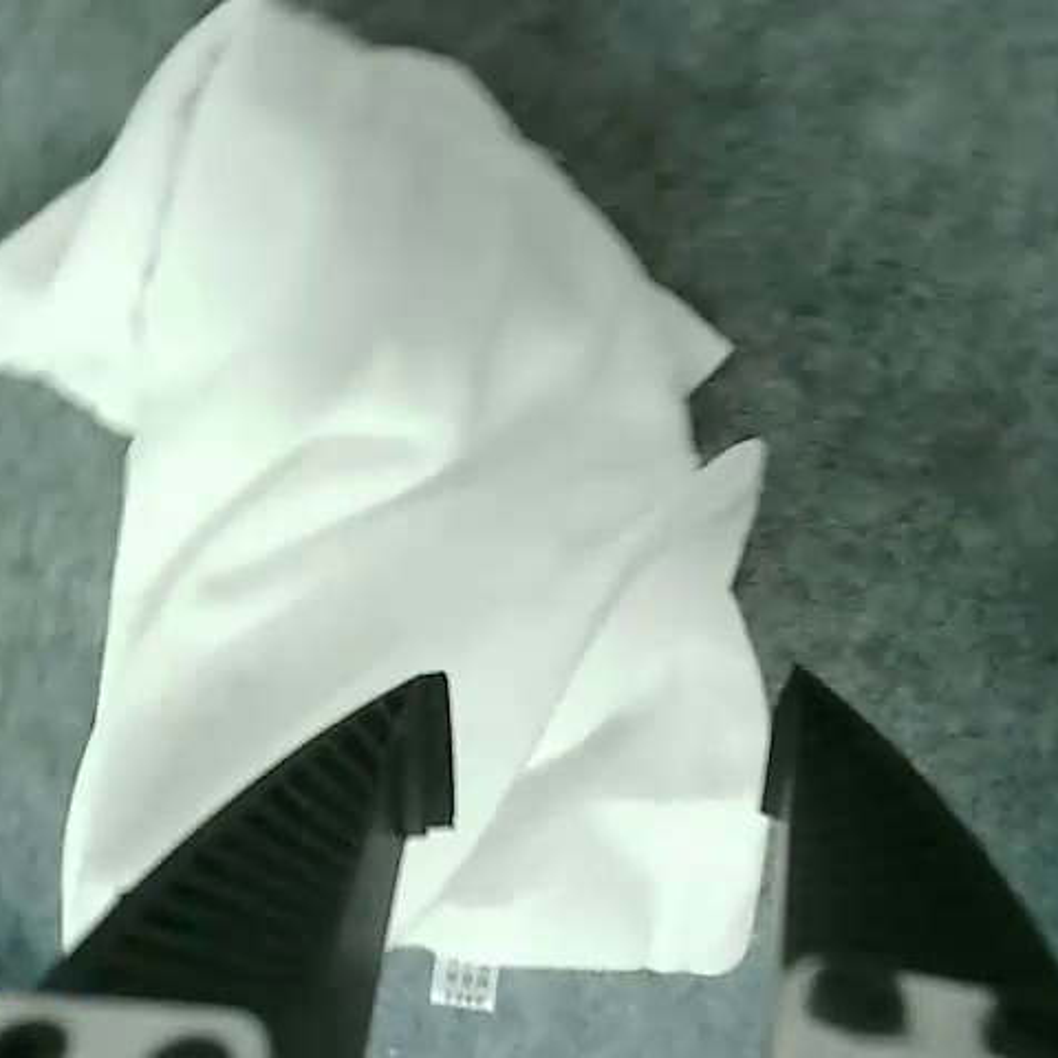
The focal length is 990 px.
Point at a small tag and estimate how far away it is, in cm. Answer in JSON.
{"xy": [466, 986], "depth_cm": 24.4}
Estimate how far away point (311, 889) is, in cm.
9.2
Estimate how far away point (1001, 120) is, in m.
0.180
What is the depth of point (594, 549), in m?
0.200
